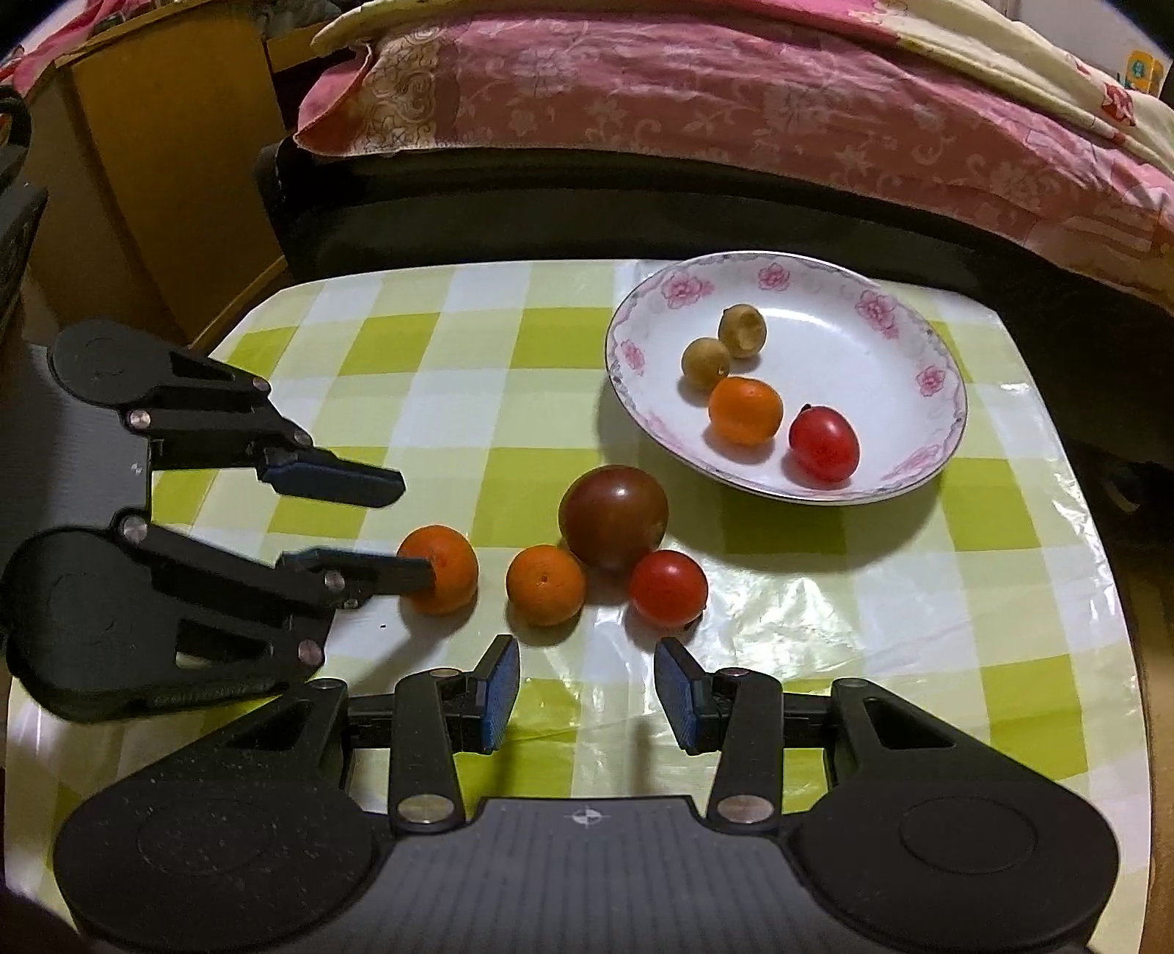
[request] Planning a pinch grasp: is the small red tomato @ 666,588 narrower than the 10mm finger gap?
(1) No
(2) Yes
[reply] (1)
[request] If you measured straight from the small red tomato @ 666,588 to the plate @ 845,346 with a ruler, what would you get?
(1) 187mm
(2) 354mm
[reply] (1)
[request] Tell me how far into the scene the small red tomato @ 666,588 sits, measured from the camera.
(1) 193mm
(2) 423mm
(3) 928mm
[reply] (1)
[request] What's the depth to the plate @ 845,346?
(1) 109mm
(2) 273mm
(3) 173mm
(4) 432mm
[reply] (2)
